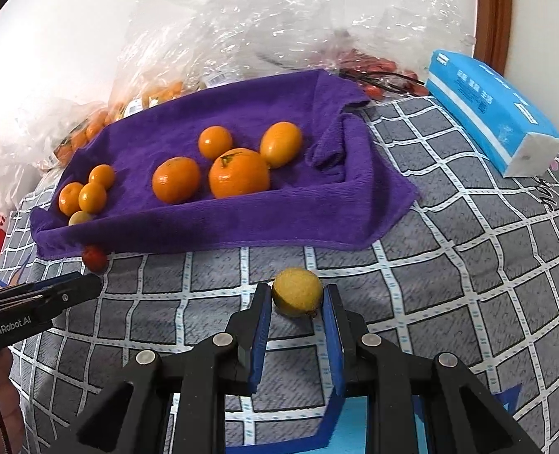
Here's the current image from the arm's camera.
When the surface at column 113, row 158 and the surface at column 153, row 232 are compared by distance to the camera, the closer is the surface at column 153, row 232.
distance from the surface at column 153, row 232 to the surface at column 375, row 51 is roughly 36.7 cm
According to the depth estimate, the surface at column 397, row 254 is 14.0 cm from the camera.
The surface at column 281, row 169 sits 20.0 cm from the camera.
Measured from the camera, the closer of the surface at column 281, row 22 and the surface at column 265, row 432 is the surface at column 265, row 432.
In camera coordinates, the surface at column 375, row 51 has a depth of 28.9 cm.
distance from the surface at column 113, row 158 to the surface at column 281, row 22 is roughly 27.5 cm
